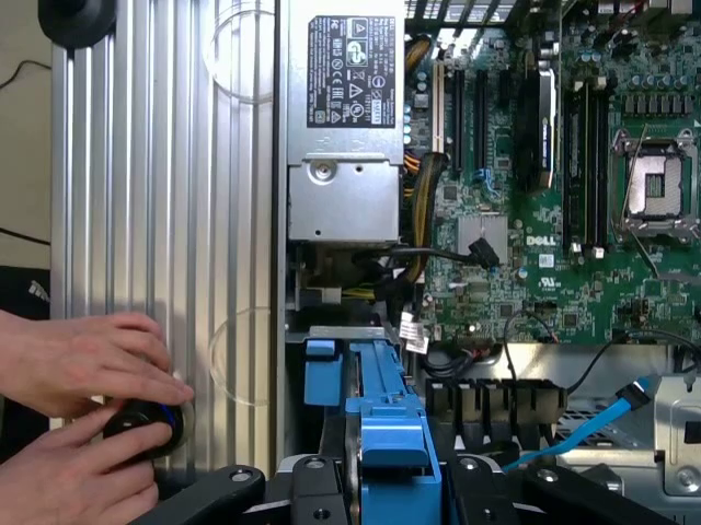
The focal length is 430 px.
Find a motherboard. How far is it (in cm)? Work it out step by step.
Position in the image: (593, 232)
Endpoints: (552, 24), (552, 326)
Size in the image = 326 - 24 = 302 px
Physical size ≈ 25.0 cm
Distance = focal length * physical size / size in the image = 430 * 25.0 / 302 = 35.6 cm
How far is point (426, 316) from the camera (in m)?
0.394
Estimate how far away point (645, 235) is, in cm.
38.3
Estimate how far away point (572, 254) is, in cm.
39.0
